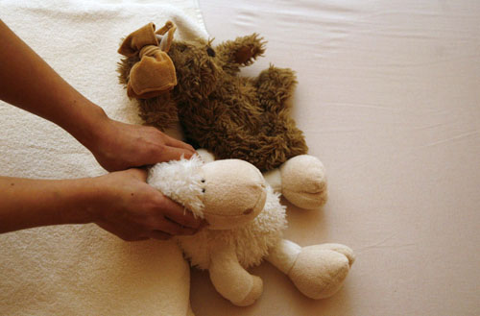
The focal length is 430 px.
> The white stuffed lamb near (252, 225) and the spot at pixel (426, 136): which of them is farther from the lens?
(1) the spot at pixel (426, 136)
(2) the white stuffed lamb near (252, 225)
(1) the spot at pixel (426, 136)
> Check if the brown stuffed animal near (215, 95) is closer to camera than the spot at pixel (295, 43).
(1) No
(2) Yes
(2) Yes
> What's the depth to the spot at pixel (154, 218)?
(1) 45.5 cm
(2) 67.7 cm
(1) 45.5 cm
> Tell me the distance between the camera and the spot at pixel (198, 108).
(1) 55.2 cm
(2) 106.8 cm
(1) 55.2 cm
> Give me the direct distance from the white stuffed lamb near (252, 225) to the brown stuffed animal near (215, 95).
(1) 31.8 cm
(2) 17.7 cm
(3) 5.5 cm
(4) 9.8 cm
(2) 17.7 cm
